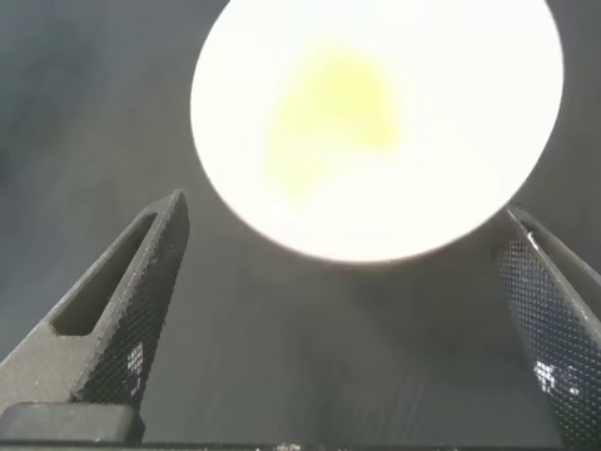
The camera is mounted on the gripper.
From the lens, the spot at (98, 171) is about 21.4 centimetres away.
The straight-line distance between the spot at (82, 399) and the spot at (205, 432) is 12.4 centimetres.
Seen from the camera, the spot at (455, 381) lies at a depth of 16.6 centimetres.
